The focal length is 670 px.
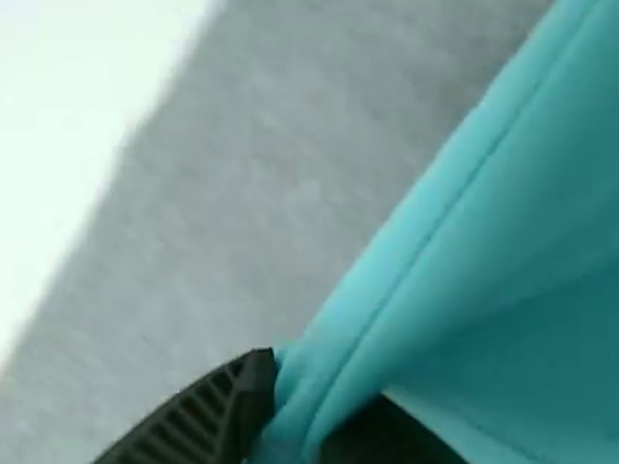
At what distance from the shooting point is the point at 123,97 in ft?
1.181

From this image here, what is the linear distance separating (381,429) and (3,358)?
0.388 meters

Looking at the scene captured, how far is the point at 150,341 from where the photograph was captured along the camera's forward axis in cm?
35.4

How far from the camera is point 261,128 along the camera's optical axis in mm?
323

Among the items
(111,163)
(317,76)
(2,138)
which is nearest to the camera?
(317,76)

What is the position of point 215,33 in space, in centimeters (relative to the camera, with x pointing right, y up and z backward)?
(-4.9, 10.3, -35.0)

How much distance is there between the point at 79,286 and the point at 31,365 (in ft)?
0.216

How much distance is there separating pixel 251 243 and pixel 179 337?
65 millimetres

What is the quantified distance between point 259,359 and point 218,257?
20.8 centimetres

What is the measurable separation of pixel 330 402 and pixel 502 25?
18.8 cm

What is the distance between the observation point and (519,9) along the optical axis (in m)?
0.251

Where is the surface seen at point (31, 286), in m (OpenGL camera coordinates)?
(-0.169, -0.033, -0.409)

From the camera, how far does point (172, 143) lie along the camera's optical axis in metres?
0.360

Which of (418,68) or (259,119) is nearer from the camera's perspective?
(418,68)

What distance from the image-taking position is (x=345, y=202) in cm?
28.9

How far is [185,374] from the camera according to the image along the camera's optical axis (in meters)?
0.335

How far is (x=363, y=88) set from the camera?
290 mm

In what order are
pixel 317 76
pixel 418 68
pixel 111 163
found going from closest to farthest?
pixel 418 68
pixel 317 76
pixel 111 163

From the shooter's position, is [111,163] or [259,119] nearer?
[259,119]

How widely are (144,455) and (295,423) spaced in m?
0.028

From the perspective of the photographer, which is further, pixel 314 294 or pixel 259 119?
pixel 259 119

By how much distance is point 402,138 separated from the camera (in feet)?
0.903

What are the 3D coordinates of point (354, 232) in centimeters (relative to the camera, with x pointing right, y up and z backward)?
(1.9, 0.0, -28.4)
